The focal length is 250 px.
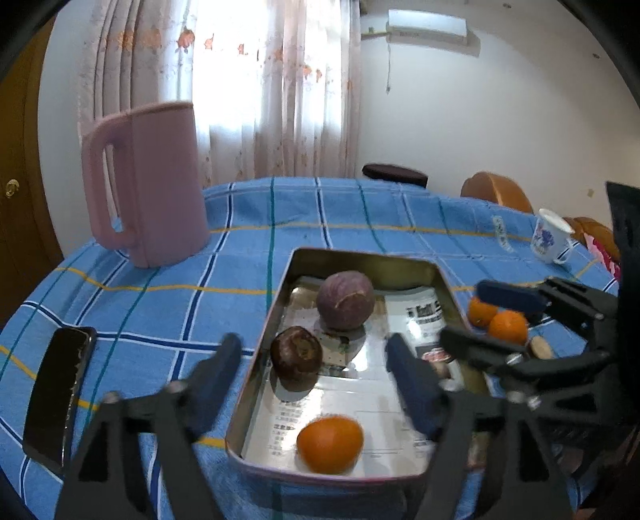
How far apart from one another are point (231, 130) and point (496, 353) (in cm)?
128.3

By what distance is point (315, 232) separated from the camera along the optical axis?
0.370 metres

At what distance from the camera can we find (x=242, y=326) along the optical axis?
0.209 metres

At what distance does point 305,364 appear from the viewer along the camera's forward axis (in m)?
0.156

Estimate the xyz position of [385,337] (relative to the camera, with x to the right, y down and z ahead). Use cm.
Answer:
(6.4, 5.7, 20.6)

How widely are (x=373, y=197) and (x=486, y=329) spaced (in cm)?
29.1

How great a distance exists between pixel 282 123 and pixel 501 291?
1.423 m

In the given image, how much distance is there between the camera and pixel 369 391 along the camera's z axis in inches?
6.35

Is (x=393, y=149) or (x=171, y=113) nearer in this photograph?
(x=171, y=113)

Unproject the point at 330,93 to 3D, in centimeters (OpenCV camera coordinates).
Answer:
(14.6, -152.4, 166.1)

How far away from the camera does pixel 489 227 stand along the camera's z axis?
40.6cm

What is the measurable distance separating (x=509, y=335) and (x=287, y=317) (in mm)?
216

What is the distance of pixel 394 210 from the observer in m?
0.405

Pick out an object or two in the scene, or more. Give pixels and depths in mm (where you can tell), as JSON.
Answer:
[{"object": "black phone", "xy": [56, 394]}, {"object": "pink jug", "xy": [149, 182], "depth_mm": 233}, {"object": "orange", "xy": [331, 443], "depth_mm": 103}, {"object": "purple round fruit", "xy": [345, 299], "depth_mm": 184}, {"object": "white cup", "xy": [550, 239]}, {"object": "dark brown fruit", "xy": [295, 357], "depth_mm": 154}]

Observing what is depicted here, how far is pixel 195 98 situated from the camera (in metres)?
0.737

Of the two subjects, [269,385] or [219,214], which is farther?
[219,214]

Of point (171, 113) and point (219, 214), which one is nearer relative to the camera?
point (171, 113)

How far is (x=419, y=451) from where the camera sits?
118mm
